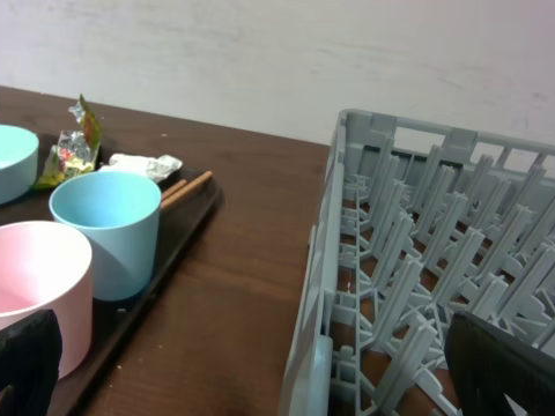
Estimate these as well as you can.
(1) Pushing it toward the image centre, which direction does the brown serving tray at [183, 220] go: right or left?
Solution: Right.
(2) Because of the brown serving tray at [183, 220], which side of the frame is the safe lane, right or left?
Solution: Right.
(3) Is there more horizontal room between the cup and the right edge of the photo than between it and the left edge?
Solution: Yes.
